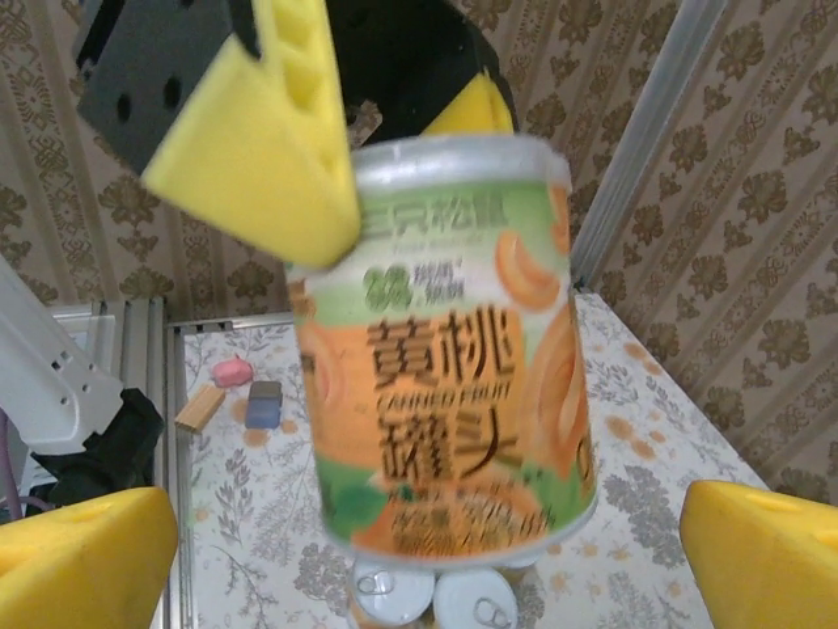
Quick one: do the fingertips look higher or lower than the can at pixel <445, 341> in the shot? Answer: lower
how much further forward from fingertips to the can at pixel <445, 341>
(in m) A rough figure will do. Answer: about 0.02 meters
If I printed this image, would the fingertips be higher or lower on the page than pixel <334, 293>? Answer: lower
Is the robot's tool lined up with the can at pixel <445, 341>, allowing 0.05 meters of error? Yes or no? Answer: yes
